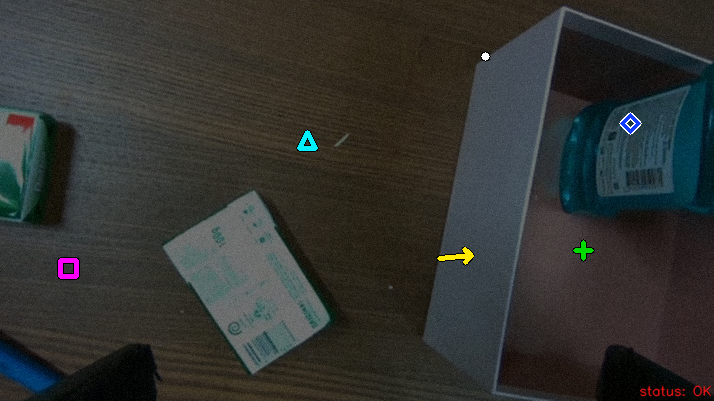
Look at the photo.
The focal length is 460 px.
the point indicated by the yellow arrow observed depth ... 0.256 metres
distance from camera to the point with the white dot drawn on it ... 0.314 metres
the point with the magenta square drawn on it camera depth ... 0.259 metres
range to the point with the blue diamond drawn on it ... 0.261 metres
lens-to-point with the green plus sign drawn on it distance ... 0.323 metres
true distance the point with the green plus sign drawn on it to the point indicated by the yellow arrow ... 0.119 metres
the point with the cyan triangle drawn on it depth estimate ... 0.288 metres
